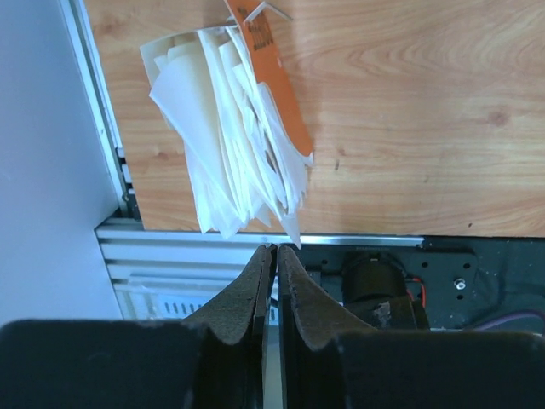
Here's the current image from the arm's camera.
- lens-to-spot at 391,199 distance: 35.3 centimeters
- the spot at 188,71 depth: 20.6 centimeters
- measured depth of the spot at 495,95: 29.6 centimeters
- the spot at 188,71 to the spot at 80,273 straight line: 29.8 centimeters
- the spot at 227,172 depth value: 23.7 centimeters
- more distant: the spot at 442,124 or the spot at 257,26: The spot at 442,124
- measured depth of the spot at 80,273: 40.4 centimeters
- est. distance the spot at 442,124 to the spot at 391,199: 8.1 centimeters
